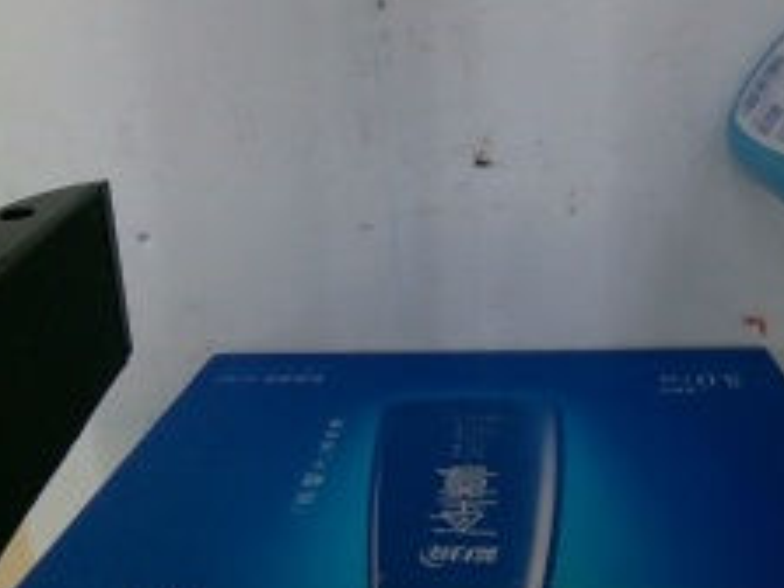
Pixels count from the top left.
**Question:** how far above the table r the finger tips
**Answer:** The drop is 8.2 inches.

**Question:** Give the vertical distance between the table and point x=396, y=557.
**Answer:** It's 5.4 inches up.

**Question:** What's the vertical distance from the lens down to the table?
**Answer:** It's 12.4 inches up.

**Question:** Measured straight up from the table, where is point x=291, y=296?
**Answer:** It's 0.0 inches up.

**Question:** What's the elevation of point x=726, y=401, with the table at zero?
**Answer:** Its height is 1.9 inches.

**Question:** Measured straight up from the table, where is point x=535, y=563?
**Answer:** Its height is 5.4 inches.

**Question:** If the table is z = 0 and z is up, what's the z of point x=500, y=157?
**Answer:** Its height is 0.0 inches.

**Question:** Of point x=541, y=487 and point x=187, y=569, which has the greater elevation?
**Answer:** Point x=187, y=569 is higher.

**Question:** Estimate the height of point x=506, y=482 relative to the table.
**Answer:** It's 3.9 inches up.

